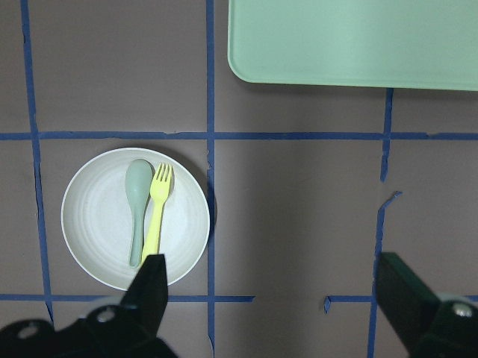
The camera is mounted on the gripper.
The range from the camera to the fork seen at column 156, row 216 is 473 mm.
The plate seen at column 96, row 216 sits 488 mm from the camera.
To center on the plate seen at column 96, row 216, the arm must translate left.
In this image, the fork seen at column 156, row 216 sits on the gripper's left.
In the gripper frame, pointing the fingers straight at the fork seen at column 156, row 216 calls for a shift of 138 mm to the left and 78 mm down.
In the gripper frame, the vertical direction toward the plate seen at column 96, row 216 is down.
